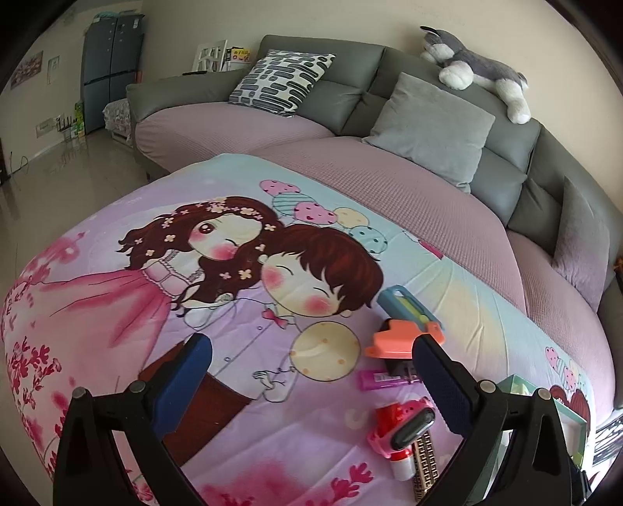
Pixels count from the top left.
What's the z-distance of the gold key-pattern case at (424, 455) from the camera?
Answer:
Roughly 5.5 inches.
Where along the depth axis is the red-white tube at (398, 463), counting from the camera?
Answer:
Approximately 5.2 inches.
Along the optical axis, what's the offset from pixel (260, 426) to the purple stick at (384, 378)?
Answer:
Depth difference is 1.6 inches.
Say which is nearer to the lens: pixel (215, 81) or the blue-yellow cutter at (407, 307).
Answer:
The blue-yellow cutter at (407, 307), I think.
pixel (180, 115) further from lens than pixel (359, 456)
Answer:
Yes
Say the depth of pixel (265, 200).
Answer:
Depth: 13.3 inches.
